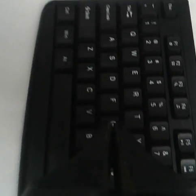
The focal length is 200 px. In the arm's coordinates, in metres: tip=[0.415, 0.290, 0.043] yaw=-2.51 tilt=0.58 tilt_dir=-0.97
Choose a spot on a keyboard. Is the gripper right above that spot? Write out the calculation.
Keyboard: at (111, 58)
Spot straight below the gripper: (110, 143)
Gap right in the image ≈ 0.000 m
Gap up in the image ≈ 0.069 m
Image right, in the arm's axes = (cos(yaw), sin(yaw)) = (cos(-2.51), sin(-2.51)) = (-0.807, -0.590)
Image up, in the arm's axes = (-sin(yaw), cos(yaw)) = (0.590, -0.807)
Move = gap right × image right + gap up × image up = 0.000 × (-0.807, -0.590) + 0.069 × (0.590, -0.807) = (0.041, -0.056) m
Target = tip + move = (0.415, 0.290) + (0.041, -0.056) = (0.456, 0.234) m
Length of the move = √(0.041² + (-0.056)²) = 0.069 m
Lined up (within 0.02 m)? 0.069 ≥ 0.02, so no
